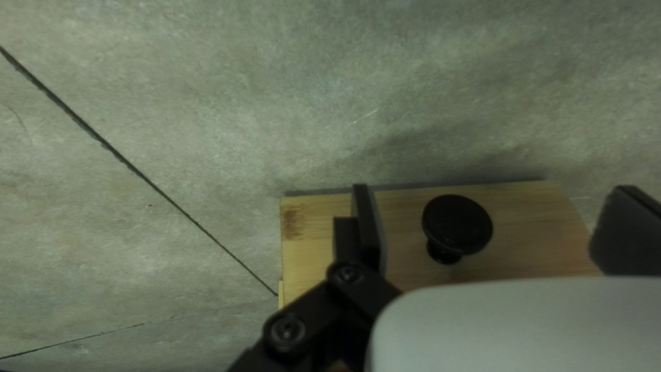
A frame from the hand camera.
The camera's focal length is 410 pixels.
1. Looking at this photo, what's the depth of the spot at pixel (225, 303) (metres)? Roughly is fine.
0.33 metres
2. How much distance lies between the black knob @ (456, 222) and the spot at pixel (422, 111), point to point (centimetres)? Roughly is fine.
5 centimetres
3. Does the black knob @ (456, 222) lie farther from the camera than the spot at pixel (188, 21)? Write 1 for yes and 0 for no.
1
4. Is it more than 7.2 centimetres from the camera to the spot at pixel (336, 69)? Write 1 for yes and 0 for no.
1
